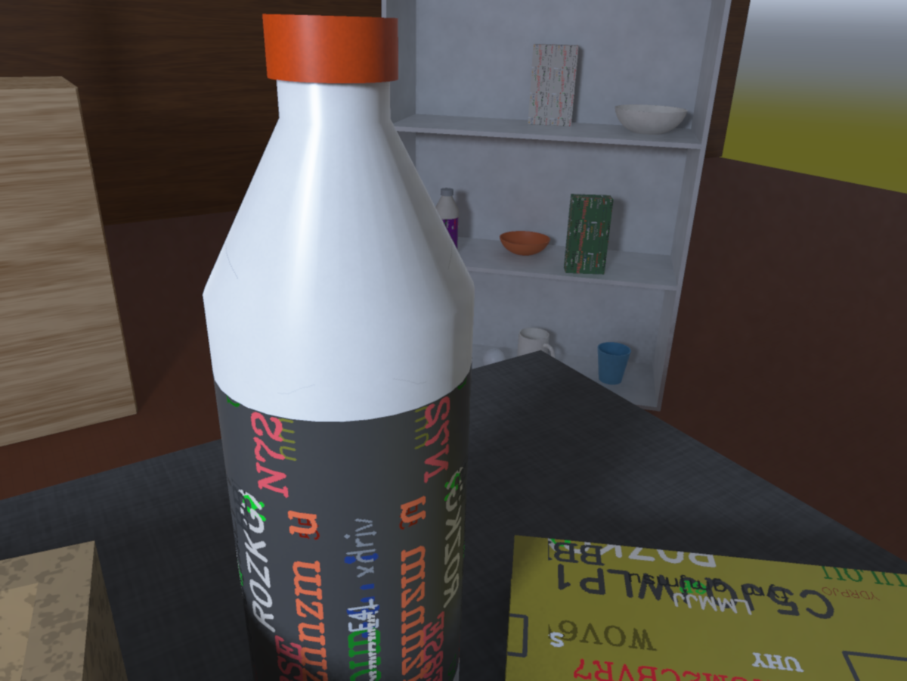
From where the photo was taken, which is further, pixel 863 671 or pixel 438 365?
pixel 863 671

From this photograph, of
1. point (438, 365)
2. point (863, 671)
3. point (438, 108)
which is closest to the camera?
point (438, 365)

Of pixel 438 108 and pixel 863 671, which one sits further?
pixel 438 108

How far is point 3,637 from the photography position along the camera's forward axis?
7.22 inches

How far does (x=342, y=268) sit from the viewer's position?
0.502ft

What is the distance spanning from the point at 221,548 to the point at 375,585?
0.478 feet

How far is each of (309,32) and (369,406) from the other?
0.267ft

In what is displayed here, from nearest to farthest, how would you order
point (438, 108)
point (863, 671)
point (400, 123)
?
point (863, 671) → point (400, 123) → point (438, 108)

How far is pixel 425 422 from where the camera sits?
17.1cm

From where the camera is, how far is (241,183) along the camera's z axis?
3.165 metres

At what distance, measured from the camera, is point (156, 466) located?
1.166 ft

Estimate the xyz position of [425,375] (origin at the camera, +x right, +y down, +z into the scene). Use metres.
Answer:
(-0.007, 0.008, 0.165)

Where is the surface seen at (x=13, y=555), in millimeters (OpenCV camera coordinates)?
(-187, 91, 295)

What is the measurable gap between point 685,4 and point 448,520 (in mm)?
1587

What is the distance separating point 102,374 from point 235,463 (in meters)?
1.477

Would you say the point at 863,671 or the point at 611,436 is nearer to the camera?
the point at 863,671

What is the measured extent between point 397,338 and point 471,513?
7.53 inches

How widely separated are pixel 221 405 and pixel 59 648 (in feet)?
0.216

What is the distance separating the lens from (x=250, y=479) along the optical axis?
0.175 m

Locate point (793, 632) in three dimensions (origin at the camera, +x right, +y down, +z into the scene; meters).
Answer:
(0.116, 0.100, 0.238)

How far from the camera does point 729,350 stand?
1949mm

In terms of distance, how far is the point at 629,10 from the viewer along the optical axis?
4.976ft

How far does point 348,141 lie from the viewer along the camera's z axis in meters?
0.155
